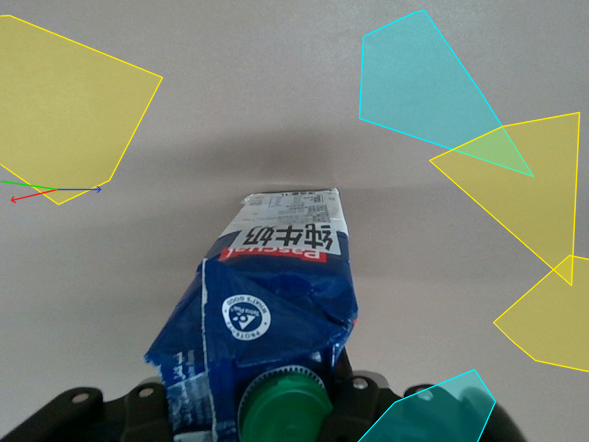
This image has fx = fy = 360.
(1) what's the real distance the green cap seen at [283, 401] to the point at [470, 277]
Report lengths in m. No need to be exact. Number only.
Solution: 0.26
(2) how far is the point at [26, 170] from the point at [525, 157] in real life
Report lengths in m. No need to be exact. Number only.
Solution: 0.41
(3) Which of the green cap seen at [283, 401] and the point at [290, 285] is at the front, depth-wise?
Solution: green cap seen at [283, 401]
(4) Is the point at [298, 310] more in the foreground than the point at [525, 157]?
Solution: yes
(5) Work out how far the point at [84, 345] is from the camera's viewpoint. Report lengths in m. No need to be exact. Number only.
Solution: 0.37
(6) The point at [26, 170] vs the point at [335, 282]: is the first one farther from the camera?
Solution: yes
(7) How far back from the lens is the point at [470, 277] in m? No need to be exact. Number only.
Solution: 0.31
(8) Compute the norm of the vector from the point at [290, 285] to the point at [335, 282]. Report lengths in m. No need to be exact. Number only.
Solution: 0.02
